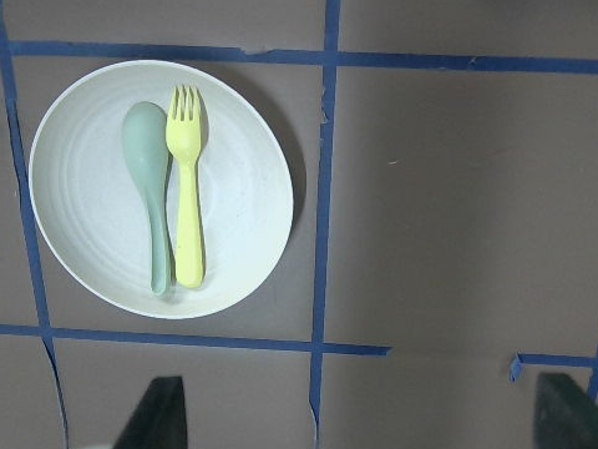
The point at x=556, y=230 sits 17 in from the camera.
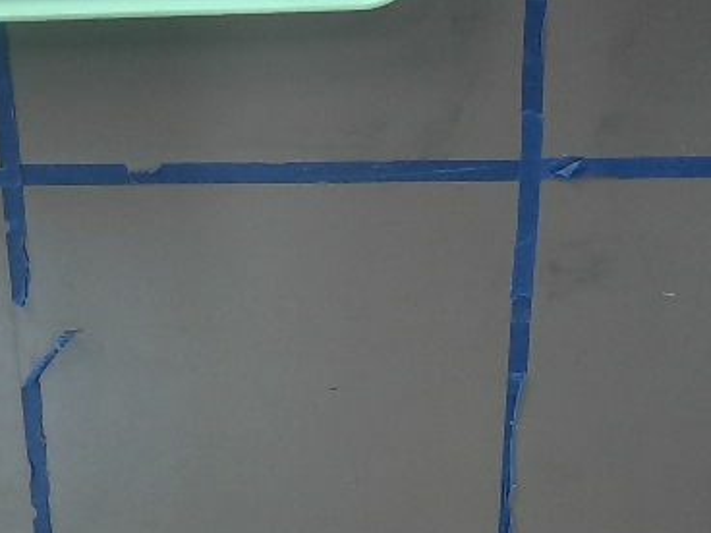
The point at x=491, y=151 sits 17 in from the camera.
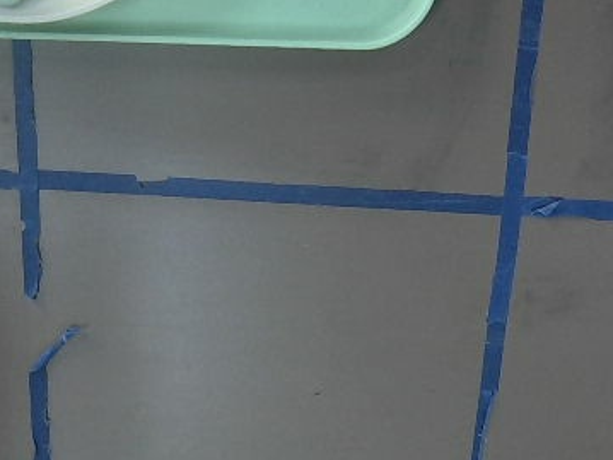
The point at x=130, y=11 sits 15 in from the camera.
